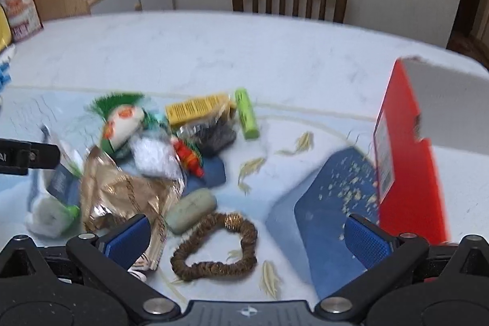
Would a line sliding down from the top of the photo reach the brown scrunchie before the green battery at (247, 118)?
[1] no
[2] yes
1

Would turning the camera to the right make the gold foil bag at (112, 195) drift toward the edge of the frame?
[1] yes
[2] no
1

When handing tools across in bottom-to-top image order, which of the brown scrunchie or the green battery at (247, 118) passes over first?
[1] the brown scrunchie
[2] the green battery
1

